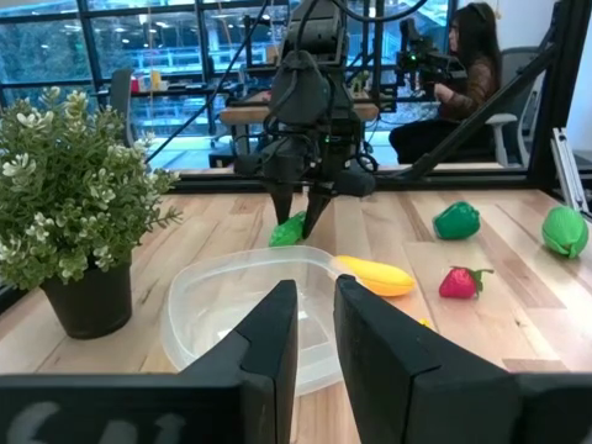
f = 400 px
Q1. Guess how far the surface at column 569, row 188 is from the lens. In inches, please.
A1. 25.6

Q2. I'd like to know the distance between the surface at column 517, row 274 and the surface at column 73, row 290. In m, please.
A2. 0.470

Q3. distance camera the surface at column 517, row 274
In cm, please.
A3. 47.1

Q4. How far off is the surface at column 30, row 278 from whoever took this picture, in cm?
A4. 27.9

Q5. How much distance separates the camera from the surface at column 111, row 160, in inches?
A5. 12.5

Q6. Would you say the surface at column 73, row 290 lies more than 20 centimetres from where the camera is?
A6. Yep

